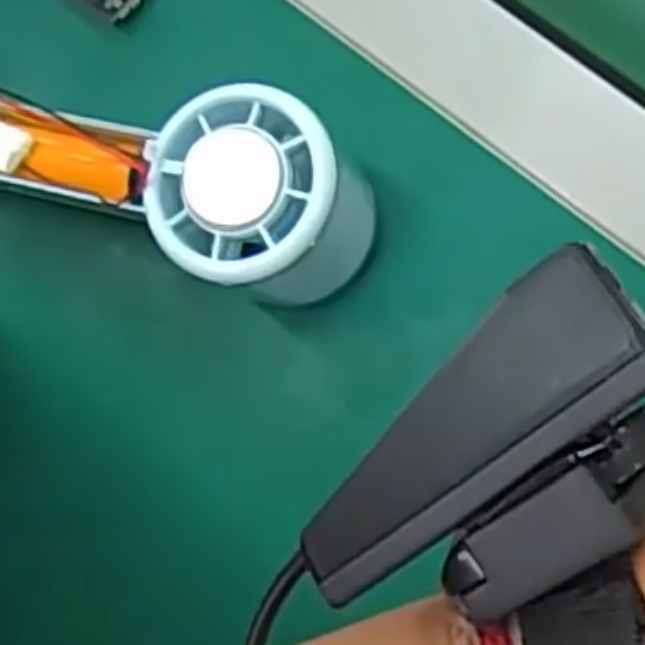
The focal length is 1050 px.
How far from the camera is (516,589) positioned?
0.166 m

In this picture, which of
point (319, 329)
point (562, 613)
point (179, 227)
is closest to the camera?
point (562, 613)

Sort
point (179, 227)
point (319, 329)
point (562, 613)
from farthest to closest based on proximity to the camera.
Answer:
point (319, 329) > point (179, 227) > point (562, 613)

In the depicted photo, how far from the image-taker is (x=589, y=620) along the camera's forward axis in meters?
0.162

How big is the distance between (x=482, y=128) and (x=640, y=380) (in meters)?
0.207

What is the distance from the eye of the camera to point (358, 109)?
36.2 cm

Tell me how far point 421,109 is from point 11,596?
0.225 meters

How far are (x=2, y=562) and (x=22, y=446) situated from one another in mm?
42

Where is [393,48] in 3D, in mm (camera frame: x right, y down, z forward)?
(25, -94, 362)

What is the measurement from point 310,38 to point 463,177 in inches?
2.94

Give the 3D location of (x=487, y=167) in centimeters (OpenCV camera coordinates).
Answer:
(5.6, -5.2, 35.3)

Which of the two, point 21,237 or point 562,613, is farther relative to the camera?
point 21,237

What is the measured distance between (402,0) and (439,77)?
30mm

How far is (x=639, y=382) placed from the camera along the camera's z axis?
0.524 feet

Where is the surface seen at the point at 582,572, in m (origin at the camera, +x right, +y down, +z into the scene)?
(0.041, 0.039, 0.161)

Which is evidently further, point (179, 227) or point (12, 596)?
point (12, 596)

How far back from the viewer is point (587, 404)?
16.3 cm

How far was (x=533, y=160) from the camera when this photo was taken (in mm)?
348

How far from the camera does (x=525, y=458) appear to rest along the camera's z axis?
166mm

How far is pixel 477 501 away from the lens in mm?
168

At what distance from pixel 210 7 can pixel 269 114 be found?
93 mm

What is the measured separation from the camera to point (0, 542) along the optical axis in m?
0.385

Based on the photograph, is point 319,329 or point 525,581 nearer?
point 525,581
